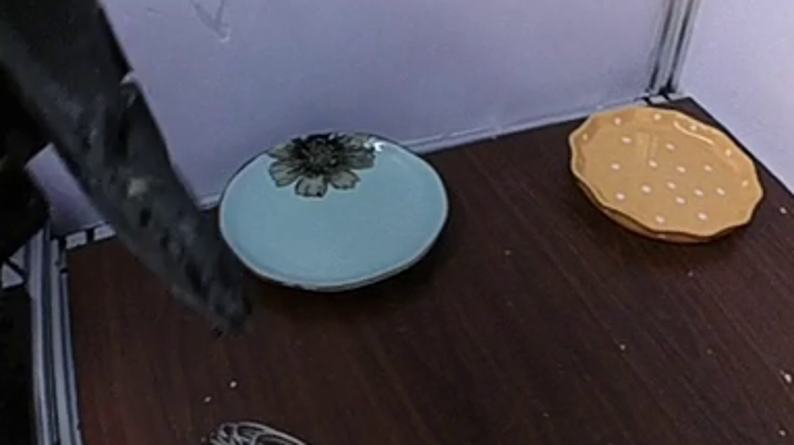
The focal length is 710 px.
If I push the yellow plate at 670,179 from its left side, will it move away from the centre or toward the centre of the photo? Answer in JSON.
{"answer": "away from the centre"}

Pulling the yellow plate at 670,179 to centre it in the picture: is the leading edge its right or left side? Answer in JSON.
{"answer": "left"}

